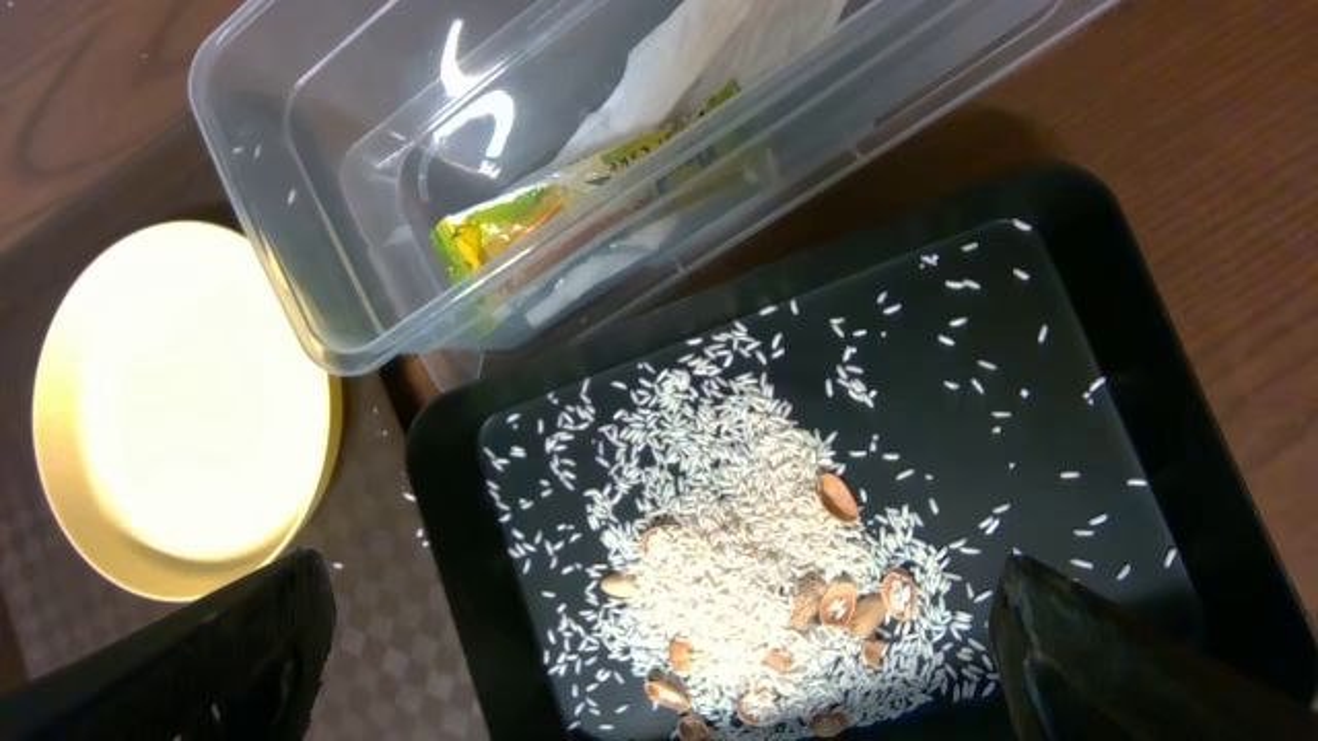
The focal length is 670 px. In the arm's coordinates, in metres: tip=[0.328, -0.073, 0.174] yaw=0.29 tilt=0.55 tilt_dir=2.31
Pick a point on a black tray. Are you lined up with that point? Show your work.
Black tray: pixel (1251, 628)
Where the gripper would land: (769, 480)
Gap right in the image ≈ 0.154 m
Gap up in the image ≈ -0.041 m
Image right, in the arm's axes = (cos(yaw), sin(yaw)) = (cos(0.29), sin(0.29)) = (0.958, 0.286)
Image up, in the arm's axes = (-sin(yaw), cos(yaw)) = (-0.286, 0.958)
Move = gap right * image right + gap up * image up = 0.154 * (0.958, 0.286) + (-0.041) * (-0.286, 0.958) = (0.159, 0.005) m
Target = tip + move = (0.328, -0.073) + (0.159, 0.005) = (0.487, -0.068) m
Length of the move = sqrt(0.159^2 + 0.005^2) = 0.159 m
Lined up (within 0.02 m)? 0.159 >= 0.02, so no
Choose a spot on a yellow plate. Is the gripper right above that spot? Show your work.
Yellow plate: pixel (186, 400)
Where the gripper would land: (769, 480)
Gap right in the image ≈ -0.299 m
Gap up in the image ≈ 0.031 m
Image right, in the arm's axes = (cos(yaw), sin(yaw)) = (cos(0.29), sin(0.29)) = (0.958, 0.286)
Image up, in the arm's axes = (-sin(yaw), cos(yaw)) = (-0.286, 0.958)
Move = gap right * image right + gap up * image up = -0.299 * (0.958, 0.286) + 0.031 * (-0.286, 0.958) = (-0.295, -0.056) m
Target = tip + move = (0.328, -0.073) + (-0.295, -0.056) = (0.033, -0.129) m
Length of the move = sqrt((-0.295)^2 + (-0.056)^2) = 0.300 m
Lined up (within 0.02 m)? 0.300 >= 0.02, so no
